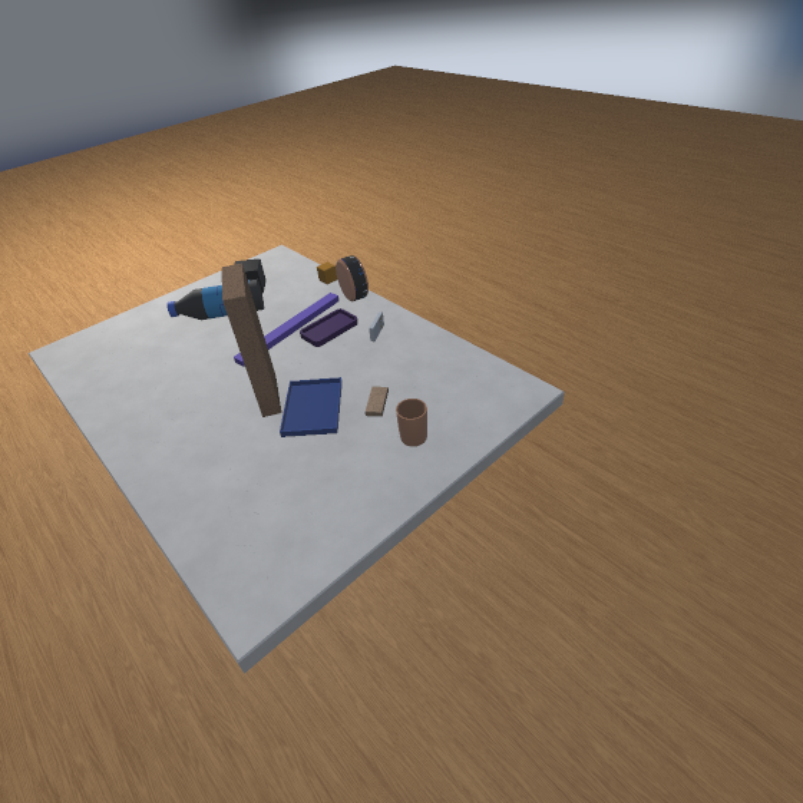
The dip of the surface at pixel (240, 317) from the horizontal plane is 90°.
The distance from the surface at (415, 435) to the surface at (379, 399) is 11.1 centimeters.
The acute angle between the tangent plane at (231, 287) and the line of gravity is 90°.
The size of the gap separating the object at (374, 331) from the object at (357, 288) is 7.5 centimeters.
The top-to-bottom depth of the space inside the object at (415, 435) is 4.9 centimeters.
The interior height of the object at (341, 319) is 0.8 centimeters.
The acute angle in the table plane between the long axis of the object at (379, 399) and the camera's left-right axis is 82°.
